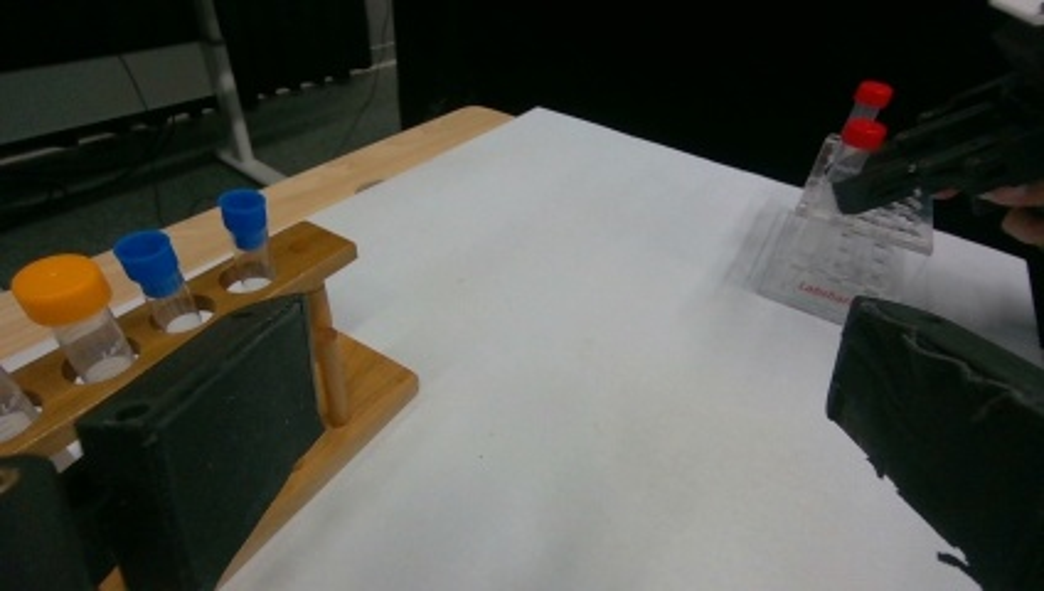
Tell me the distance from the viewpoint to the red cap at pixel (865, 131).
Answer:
Estimated at 309 millimeters.
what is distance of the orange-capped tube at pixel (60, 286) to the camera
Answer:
It's about 153 millimeters away.
